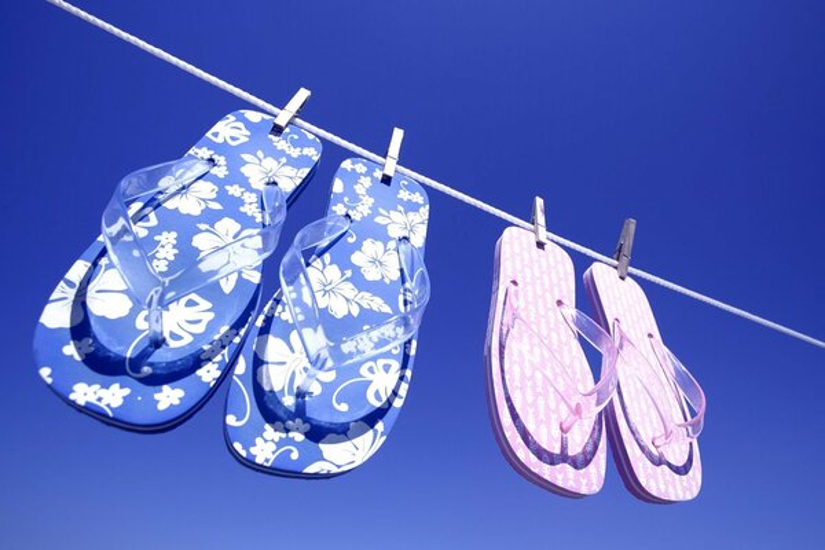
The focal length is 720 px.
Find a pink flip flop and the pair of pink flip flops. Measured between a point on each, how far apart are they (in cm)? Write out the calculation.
Pink flip flop: pixel (546, 370), depth ≈ 62.9 cm
Pair of pink flip flops: pixel (568, 387), depth ≈ 62.6 cm
Gap across the image ≈ 2.3 cm
Depth gap = 62.9 - 62.6 = 0.3 cm
Total distance = √(gap across the image² + depth gap²) = √(2.3² + 0.3²) = 2.3 cm
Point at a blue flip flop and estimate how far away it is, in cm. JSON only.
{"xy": [172, 277], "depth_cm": 48.1}
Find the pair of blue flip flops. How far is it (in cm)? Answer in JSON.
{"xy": [211, 301], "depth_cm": 54.1}
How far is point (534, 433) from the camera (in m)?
0.57
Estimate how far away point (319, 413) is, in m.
0.51
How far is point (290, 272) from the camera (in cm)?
50.5
